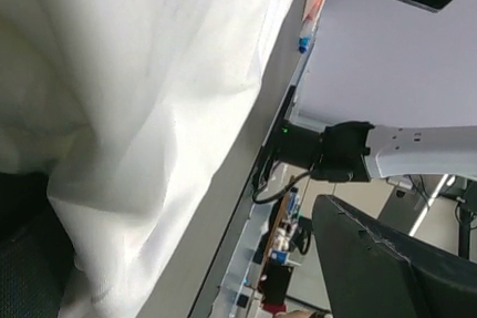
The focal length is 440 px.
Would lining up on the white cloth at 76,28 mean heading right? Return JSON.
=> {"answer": false}
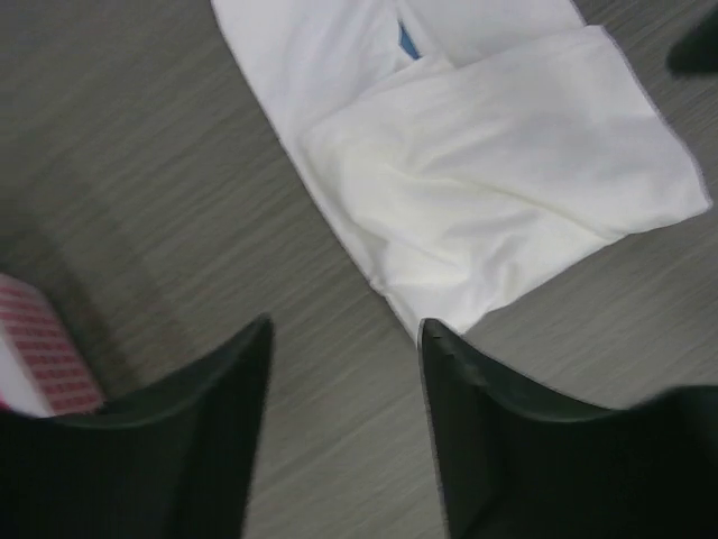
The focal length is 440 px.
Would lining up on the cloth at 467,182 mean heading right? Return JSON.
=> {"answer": true}
